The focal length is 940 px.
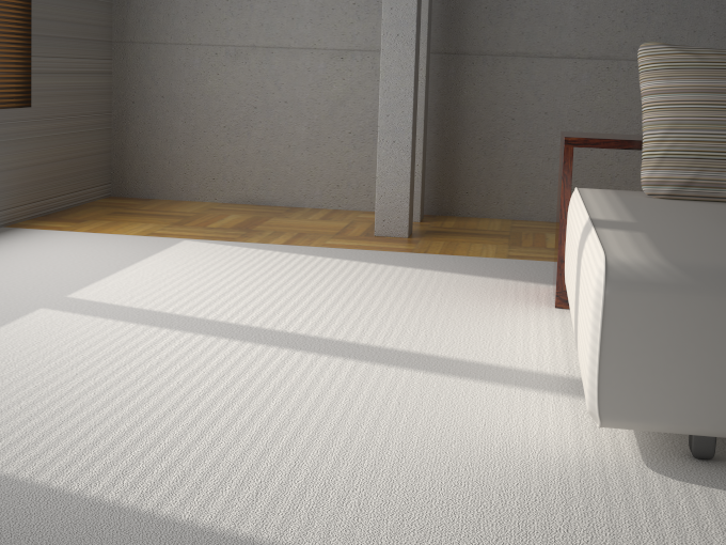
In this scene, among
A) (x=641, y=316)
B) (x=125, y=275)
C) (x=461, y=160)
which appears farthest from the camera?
(x=461, y=160)

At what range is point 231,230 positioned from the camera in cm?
555

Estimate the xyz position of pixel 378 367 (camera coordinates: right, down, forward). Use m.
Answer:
(0.05, 0.30, 3.12)

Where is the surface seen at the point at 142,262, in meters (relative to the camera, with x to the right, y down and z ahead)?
(-1.06, -0.05, 4.61)

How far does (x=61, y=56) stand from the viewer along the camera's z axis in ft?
19.2

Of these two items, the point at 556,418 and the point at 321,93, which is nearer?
the point at 556,418

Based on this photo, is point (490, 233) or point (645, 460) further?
point (490, 233)

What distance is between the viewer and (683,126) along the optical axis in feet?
11.4

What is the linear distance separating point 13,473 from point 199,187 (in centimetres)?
449

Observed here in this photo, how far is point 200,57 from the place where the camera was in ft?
21.1

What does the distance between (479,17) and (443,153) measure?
933 millimetres

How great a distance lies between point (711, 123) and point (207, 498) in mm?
2330

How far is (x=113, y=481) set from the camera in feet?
7.40

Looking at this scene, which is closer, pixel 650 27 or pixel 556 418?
pixel 556 418

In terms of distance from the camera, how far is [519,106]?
6134 millimetres

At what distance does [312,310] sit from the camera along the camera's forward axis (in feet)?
12.5

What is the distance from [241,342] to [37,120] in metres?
3.00

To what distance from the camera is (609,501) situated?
2203 millimetres

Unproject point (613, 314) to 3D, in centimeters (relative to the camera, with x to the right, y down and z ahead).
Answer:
(61, 10, 232)

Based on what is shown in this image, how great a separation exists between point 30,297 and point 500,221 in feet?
10.6

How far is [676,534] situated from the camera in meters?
2.06

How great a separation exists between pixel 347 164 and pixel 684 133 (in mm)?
3234

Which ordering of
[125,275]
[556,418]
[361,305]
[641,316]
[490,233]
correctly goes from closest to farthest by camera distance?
1. [641,316]
2. [556,418]
3. [361,305]
4. [125,275]
5. [490,233]
